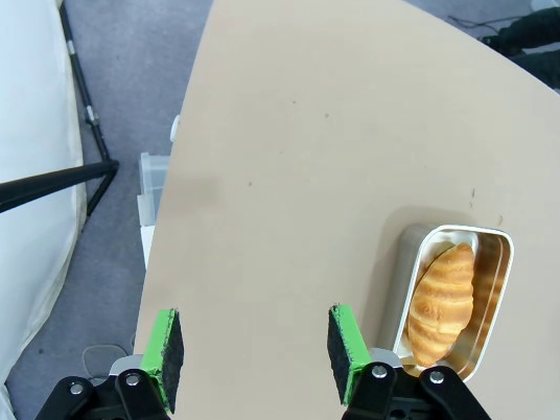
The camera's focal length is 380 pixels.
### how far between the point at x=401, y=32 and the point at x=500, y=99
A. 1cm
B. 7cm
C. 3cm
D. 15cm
D

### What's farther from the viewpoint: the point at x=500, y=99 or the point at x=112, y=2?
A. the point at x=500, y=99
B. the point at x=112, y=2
B

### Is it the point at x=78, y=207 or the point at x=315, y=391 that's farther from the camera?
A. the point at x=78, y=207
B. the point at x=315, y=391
A

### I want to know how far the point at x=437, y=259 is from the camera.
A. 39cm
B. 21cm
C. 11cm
A

